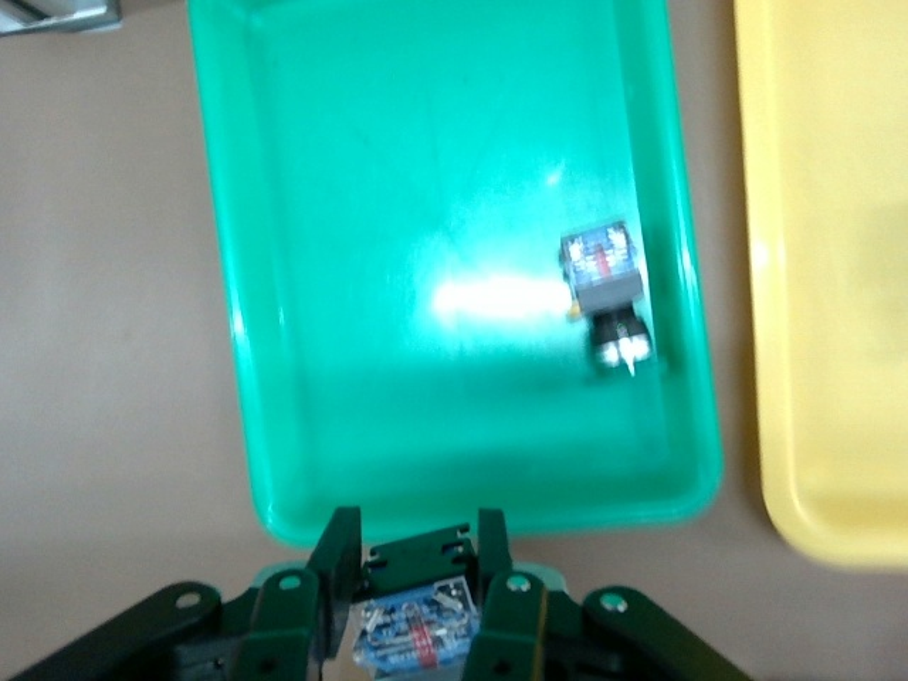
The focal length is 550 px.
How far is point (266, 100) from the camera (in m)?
0.323
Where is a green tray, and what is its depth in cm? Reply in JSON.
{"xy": [407, 149], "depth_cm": 31.1}
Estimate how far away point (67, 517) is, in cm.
35.7
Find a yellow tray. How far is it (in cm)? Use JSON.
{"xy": [825, 64], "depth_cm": 27.4}
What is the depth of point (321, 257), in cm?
32.1
